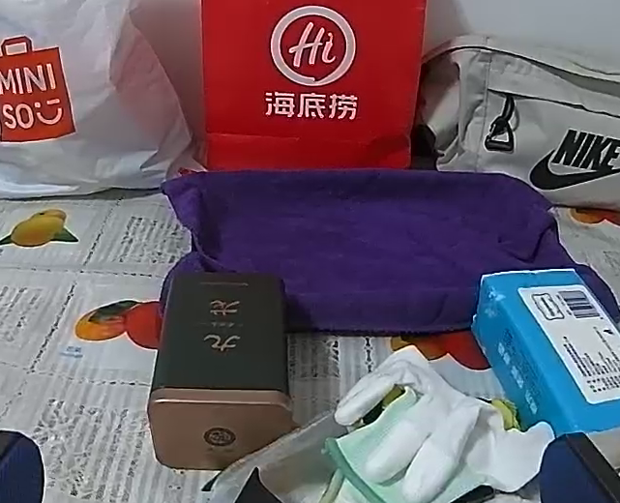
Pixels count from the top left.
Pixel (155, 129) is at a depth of 59cm.
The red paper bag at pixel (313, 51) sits 58cm from the camera.
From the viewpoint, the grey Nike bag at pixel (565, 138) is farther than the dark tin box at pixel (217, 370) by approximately 29cm.
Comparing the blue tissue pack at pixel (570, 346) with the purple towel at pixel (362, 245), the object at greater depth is the purple towel.
